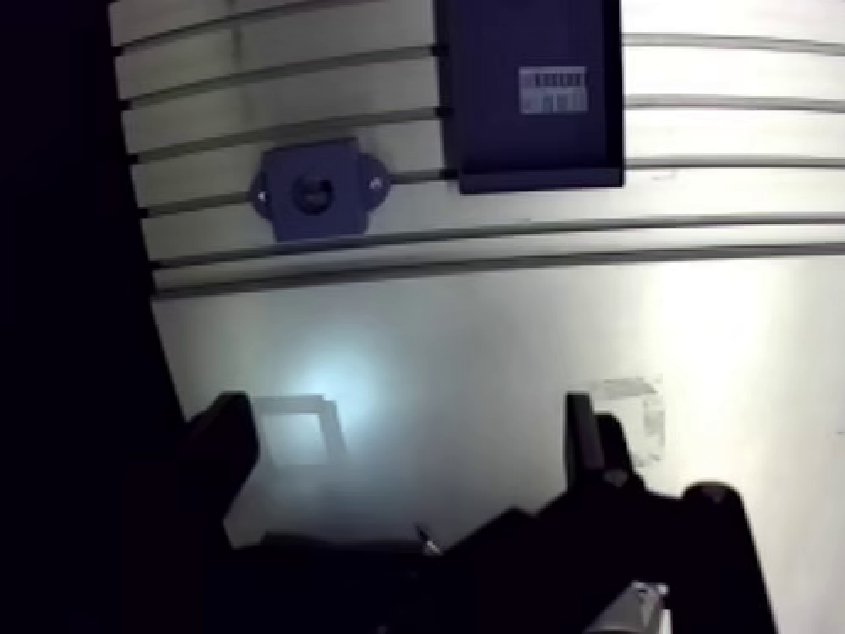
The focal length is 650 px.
Q: For reaching the white barcode label, does the smooth aluminium plate at column 790, row 351 go up or down in the picture?
A. up B. down
A: A. up
Q: Is the white barcode label too broad to fit between fingers with a 2.8 centimeters opening?
A. Yes B. No
A: A. Yes
Q: From the camera's view, does the white barcode label sit to the right or to the left of the smooth aluminium plate at column 790, row 351?
A. right B. left
A: B. left
